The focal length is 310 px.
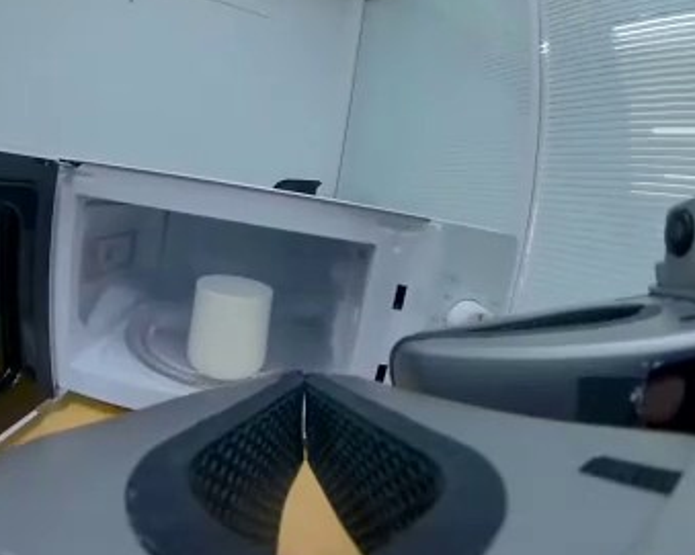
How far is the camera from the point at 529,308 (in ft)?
2.988

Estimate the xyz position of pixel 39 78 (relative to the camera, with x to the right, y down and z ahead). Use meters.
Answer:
(-1.693, -1.037, 0.976)

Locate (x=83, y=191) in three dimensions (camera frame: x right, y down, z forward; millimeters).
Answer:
(-233, -68, 208)

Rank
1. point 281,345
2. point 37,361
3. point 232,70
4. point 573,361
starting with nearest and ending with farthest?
point 573,361
point 37,361
point 281,345
point 232,70

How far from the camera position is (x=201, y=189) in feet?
0.753

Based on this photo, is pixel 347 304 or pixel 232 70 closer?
pixel 347 304

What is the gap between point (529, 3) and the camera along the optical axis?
764 mm

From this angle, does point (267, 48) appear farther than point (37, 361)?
Yes

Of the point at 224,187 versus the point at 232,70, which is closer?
the point at 224,187

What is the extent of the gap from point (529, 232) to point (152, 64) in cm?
203.1

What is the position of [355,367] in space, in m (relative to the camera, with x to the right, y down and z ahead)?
(0.009, 0.088, 0.305)

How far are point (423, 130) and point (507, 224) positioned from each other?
1.931ft

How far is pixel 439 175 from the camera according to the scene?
3.924 ft

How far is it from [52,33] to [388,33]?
6.538ft

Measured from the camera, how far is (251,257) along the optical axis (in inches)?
20.29

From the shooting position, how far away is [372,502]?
3.33 inches

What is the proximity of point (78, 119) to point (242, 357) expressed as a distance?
1863mm

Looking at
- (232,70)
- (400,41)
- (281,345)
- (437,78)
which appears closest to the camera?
(281,345)

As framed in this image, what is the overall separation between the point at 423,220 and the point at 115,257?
0.402 meters

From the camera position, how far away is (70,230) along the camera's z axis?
0.699 feet

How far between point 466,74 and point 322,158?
3.627 feet

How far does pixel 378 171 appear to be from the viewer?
1525mm

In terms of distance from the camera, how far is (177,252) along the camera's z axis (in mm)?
490
